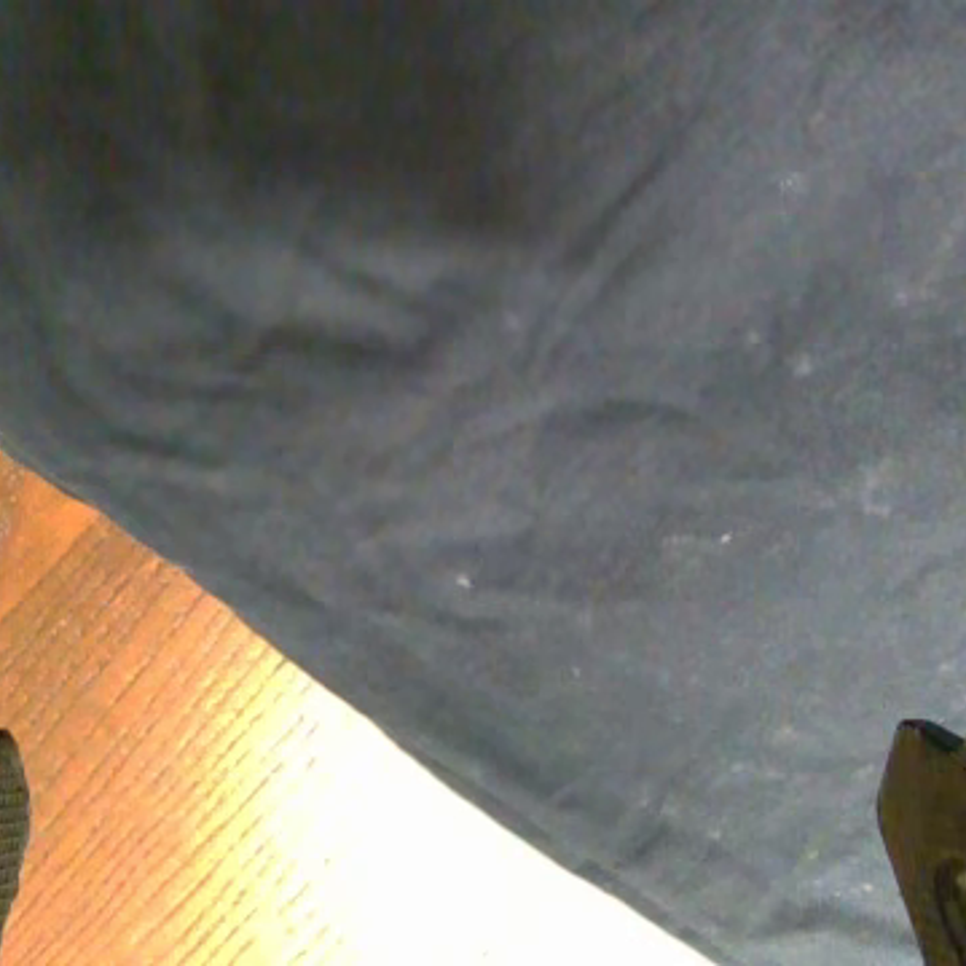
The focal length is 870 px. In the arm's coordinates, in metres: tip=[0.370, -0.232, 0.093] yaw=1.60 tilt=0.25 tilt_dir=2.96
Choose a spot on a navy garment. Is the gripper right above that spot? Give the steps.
Navy garment: at (677, 358)
Going straight down, the gripper lands at: (424, 558)
Error right in the picture ≈ 0.052 m
Error up in the picture ≈ 0.043 m
Picture right, in the arm's axes = (cos(yaw), sin(yaw)) = (cos(1.60), sin(1.60)) = (-0.029, 1.000)
Picture up, in the arm's axes = (-sin(yaw), cos(yaw)) = (-1.000, -0.029)
Move = error right * picture right + error up * picture up = 0.052 * (-0.029, 1.000) + 0.043 * (-1.000, -0.029) = (-0.045, 0.051) m
New position = tip + move = (0.370, -0.232) + (-0.045, 0.051) = (0.325, -0.181) m
Distance to move = sqrt((-0.045)^2 + 0.051^2) = 0.068 m
Lined up (within 0.02 m)? 0.068 >= 0.02, so no
